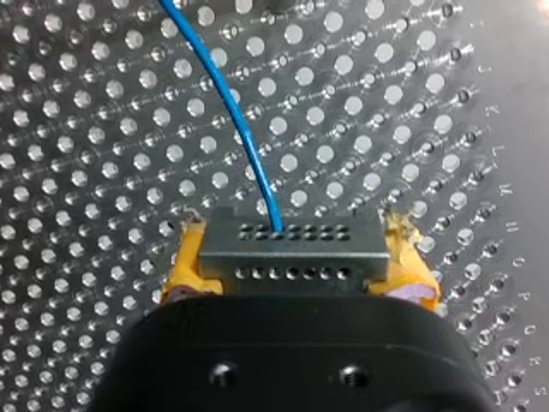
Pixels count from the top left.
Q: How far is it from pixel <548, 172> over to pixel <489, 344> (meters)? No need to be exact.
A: 0.10 m
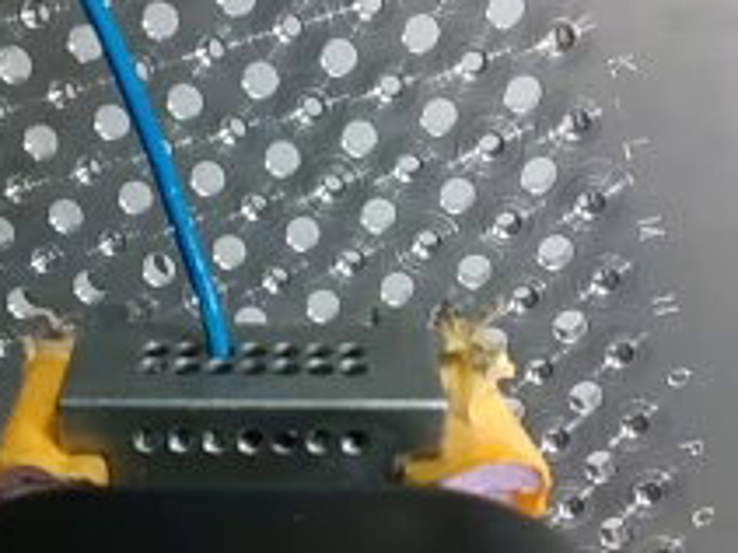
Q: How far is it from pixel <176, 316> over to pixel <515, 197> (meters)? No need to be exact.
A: 0.09 m
